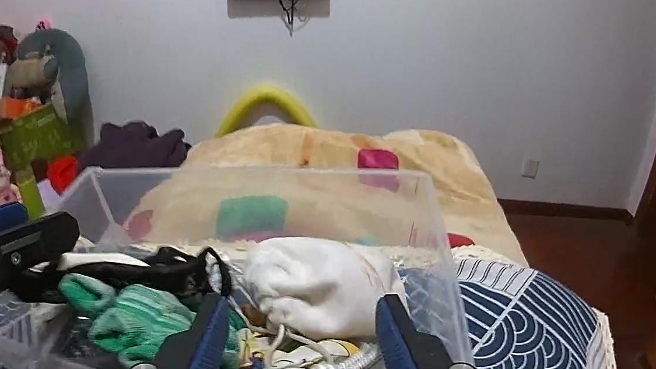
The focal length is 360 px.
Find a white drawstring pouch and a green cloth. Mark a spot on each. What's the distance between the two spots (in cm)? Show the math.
White drawstring pouch: at (321, 288), depth ≈ 17.3 cm
Green cloth: at (133, 323), depth ≈ 12.6 cm
Difference across the image ≈ 7.5 cm
Depth difference = 17.3 − 12.6 = 4.7 cm
Distance = √(difference across the image² + depth difference²) = √(7.5² + 4.7²) = 8.9 cm
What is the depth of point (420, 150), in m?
0.735
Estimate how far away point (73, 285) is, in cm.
12.9
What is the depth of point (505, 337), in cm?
18.2
